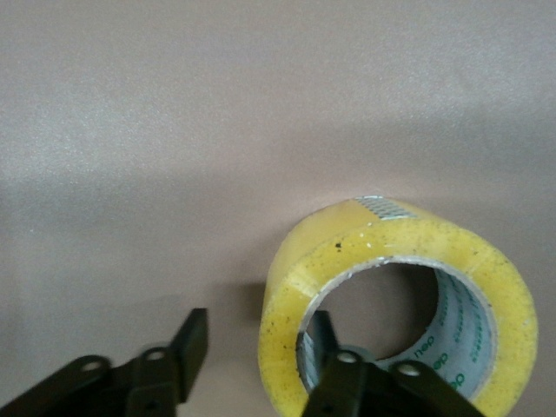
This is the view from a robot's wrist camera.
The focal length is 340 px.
Less than 6 centimeters between the lens and the tape at pixel (348, 253)? no
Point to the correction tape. The camera can't see the correction tape from here.
What's the distance from my viewpoint to pixel (178, 176)? 16.4 centimeters
How much distance lies between pixel (428, 274) and pixel (15, 358), point to point? 22.8 centimeters
